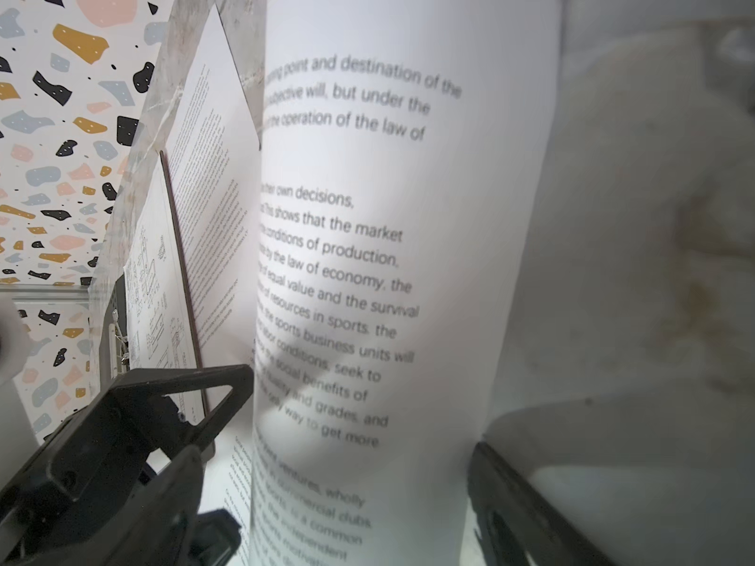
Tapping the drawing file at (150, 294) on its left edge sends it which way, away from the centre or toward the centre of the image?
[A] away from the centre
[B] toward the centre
B
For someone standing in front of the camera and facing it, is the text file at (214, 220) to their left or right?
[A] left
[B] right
B
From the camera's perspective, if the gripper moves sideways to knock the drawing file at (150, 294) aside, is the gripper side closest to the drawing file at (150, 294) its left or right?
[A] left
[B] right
A
